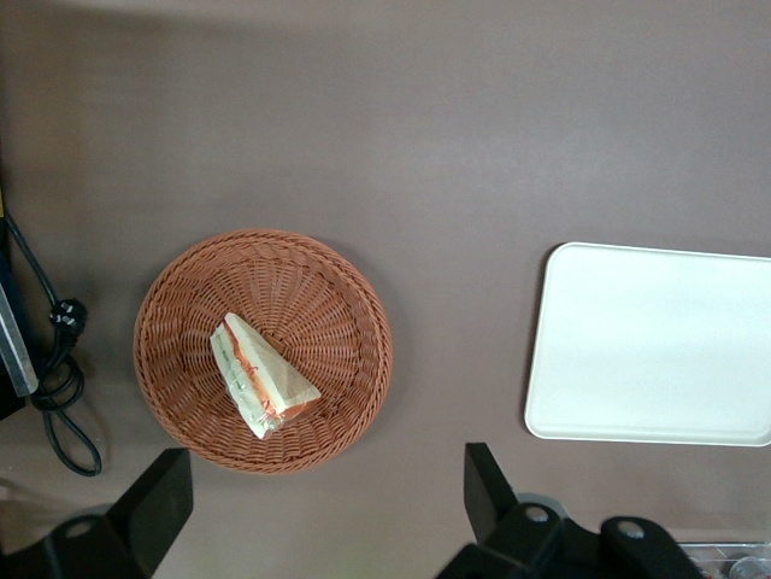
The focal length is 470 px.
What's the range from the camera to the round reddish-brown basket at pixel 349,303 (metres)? 0.562
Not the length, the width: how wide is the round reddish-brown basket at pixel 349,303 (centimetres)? 29.0
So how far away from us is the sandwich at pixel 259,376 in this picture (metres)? 0.494
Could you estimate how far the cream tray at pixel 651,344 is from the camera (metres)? 0.621
